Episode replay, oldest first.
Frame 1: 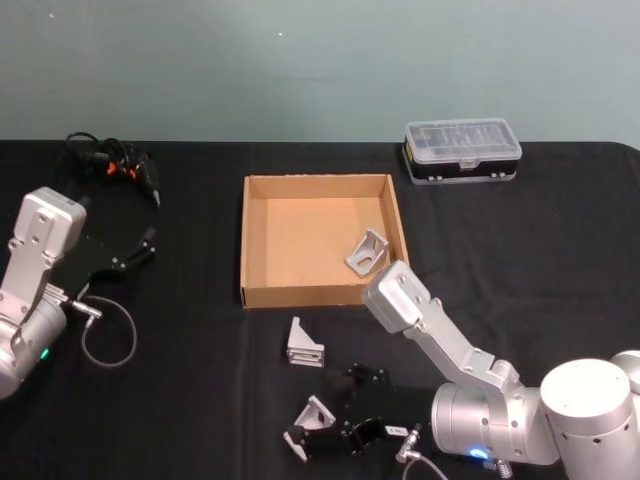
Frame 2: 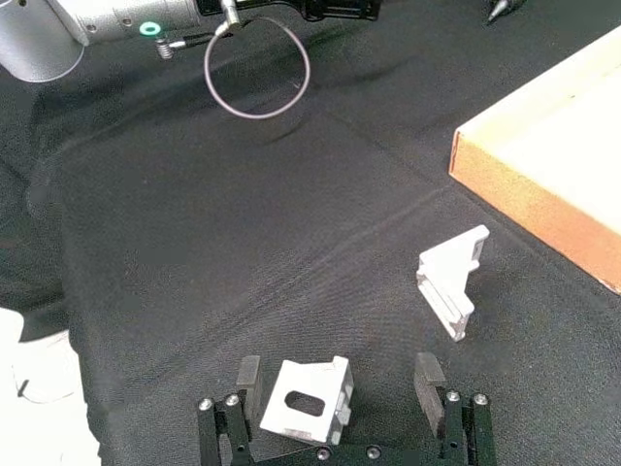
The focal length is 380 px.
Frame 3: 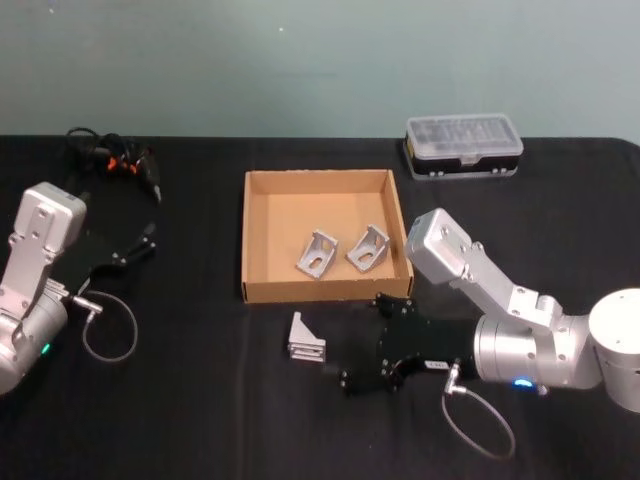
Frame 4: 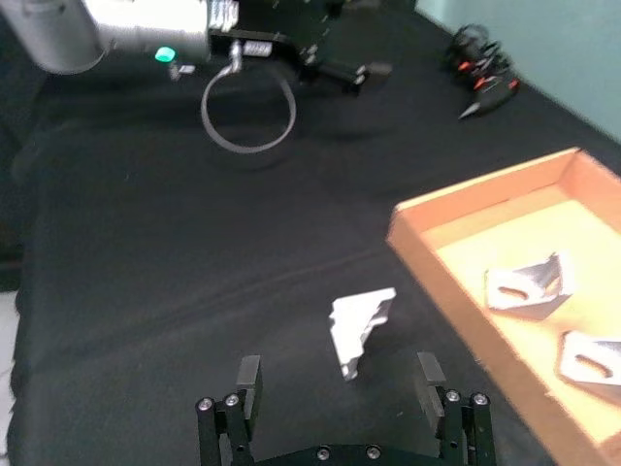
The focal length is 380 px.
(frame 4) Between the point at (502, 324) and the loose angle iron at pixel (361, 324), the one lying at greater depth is the point at (502, 324).
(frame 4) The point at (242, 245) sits 308 mm from the camera.
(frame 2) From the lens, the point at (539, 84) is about 261 mm away.
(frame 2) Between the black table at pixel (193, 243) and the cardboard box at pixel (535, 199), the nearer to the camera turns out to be the cardboard box.
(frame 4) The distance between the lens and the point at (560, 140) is 429 mm.
